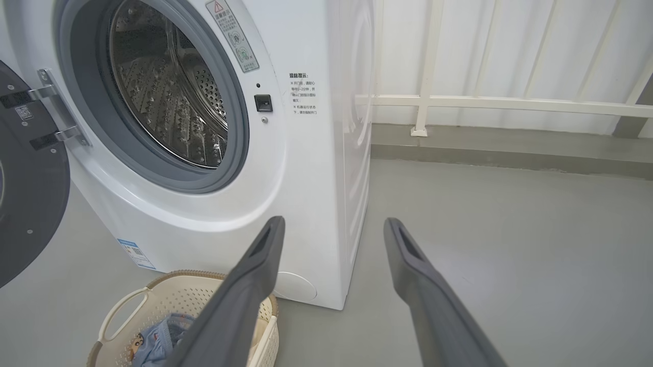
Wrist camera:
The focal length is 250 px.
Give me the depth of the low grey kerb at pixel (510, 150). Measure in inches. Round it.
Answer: roughly 37 inches
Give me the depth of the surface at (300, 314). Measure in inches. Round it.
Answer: roughly 21 inches
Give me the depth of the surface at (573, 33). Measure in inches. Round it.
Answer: roughly 31 inches
